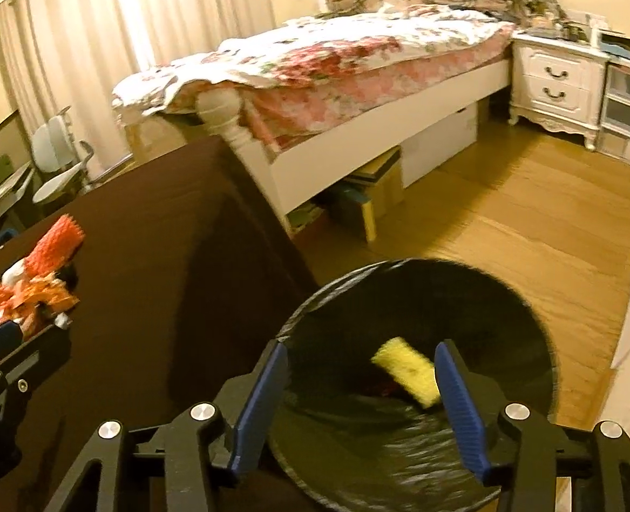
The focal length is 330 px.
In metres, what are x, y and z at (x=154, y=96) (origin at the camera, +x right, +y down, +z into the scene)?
(-0.516, -0.489, 0.862)

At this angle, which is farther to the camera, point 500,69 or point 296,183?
point 500,69

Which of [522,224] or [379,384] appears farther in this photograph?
[522,224]

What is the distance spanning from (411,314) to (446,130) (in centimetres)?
114.9

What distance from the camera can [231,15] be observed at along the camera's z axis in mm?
2401

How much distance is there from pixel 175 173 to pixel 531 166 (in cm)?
142.9

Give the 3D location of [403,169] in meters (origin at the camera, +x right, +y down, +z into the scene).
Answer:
(0.320, -0.320, 1.168)

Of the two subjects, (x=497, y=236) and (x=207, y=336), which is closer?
(x=207, y=336)

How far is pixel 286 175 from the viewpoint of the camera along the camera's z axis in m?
0.818

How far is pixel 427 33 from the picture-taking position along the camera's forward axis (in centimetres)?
92.2

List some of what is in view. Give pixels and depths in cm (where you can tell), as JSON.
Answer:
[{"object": "bed", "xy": [339, 62], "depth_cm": 73.0}, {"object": "white nightstand", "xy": [555, 72], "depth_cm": 113.4}, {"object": "black-lined trash bin", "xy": [527, 310], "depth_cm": 25.9}, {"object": "yellow foam net", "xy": [407, 369]}]

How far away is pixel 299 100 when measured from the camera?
0.726 metres

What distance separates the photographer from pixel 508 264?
0.868 m

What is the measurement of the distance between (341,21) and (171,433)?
2.164 metres

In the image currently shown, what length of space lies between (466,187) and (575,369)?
2.682 feet

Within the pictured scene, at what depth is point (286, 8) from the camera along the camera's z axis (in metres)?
2.712

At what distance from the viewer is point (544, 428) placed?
0.187ft

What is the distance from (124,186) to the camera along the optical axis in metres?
0.407
